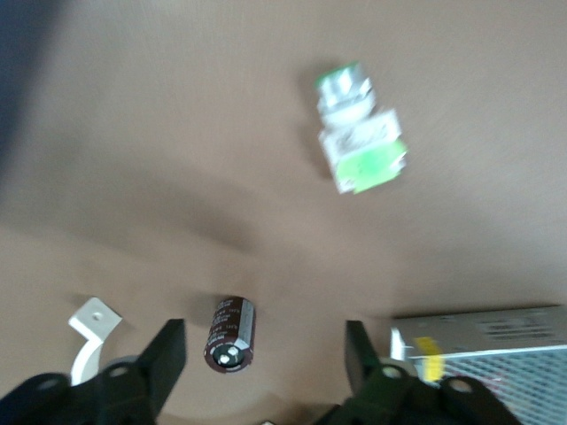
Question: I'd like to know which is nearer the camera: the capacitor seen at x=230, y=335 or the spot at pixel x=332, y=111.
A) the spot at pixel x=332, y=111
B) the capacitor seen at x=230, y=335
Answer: A) the spot at pixel x=332, y=111

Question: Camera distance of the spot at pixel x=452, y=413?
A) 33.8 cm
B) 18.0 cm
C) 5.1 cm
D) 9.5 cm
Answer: D) 9.5 cm

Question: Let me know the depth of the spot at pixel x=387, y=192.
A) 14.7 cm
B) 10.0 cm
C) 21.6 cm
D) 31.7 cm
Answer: C) 21.6 cm

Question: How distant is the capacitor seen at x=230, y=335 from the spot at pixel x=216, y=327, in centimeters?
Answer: 1.4 cm

